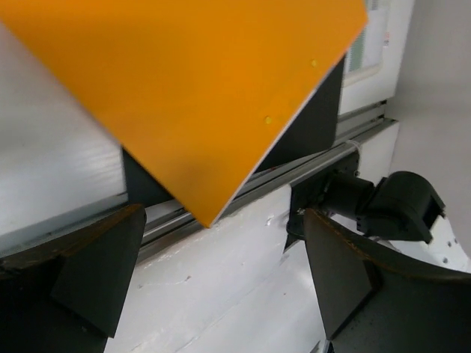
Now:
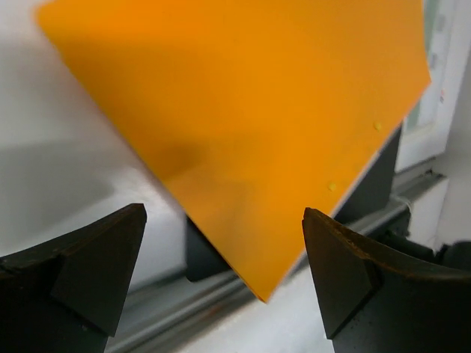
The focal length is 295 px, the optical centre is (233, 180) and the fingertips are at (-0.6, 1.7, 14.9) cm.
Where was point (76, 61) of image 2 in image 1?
out of view
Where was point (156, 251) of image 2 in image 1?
[95, 180]
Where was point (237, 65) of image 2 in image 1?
out of view
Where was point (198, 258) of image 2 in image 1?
[139, 187]
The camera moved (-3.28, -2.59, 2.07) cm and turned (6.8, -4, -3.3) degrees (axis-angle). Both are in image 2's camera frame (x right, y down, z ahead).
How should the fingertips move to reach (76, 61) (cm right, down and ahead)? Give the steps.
Same point in image 1: out of view, so can't triangulate
Depth ~ 13.0 cm
Right of the camera = (x - centre x) * depth / focal length = (76 - 233) * 13.0 / 295 = -6.9 cm
Down from the camera = (y - centre y) * depth / focal length = (61 - 180) * 13.0 / 295 = -5.2 cm
From the fingertips = (right, down, depth) - fingertips = (-6.9, -5.2, 13.0) - (-0.6, 1.7, 14.9) = (-6.3, -6.9, -1.9) cm
Would the fingertips close on that exact spot? no
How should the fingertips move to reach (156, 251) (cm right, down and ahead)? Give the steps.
Same point in image 1: (95, 180)
Lens distortion: small
With the camera's turn undone = (95, 180) rotated by (-6.8, 4, 3.3) degrees = (118, 207)
Shift in y = 207 - 251 = -44 px
Pixels from centre = 207 - 180 = 27 px
Depth = (focal length * move down - pixels from centre * move ahead) / shift = (295 * (-2.59) - 27 * 2.07) / (-44) = (-764.05 - 55.89) / (-44) = -819.94 / (-44) = 18.6 cm
Right of the camera = (x - centre x) * depth / focal length = (156 - 233) * 18.6 / 295 = -4.9 cm
Down from the camera = (y - centre y) * depth / focal length = (251 - 180) * 18.6 / 295 = 4.5 cm
From the fingertips = (right, down, depth) - fingertips = (-4.9, 4.5, 18.6) - (-0.6, 1.7, 14.9) = (-4.3, 2.8, 3.7) cm
Would the fingertips close on that exact spot? no
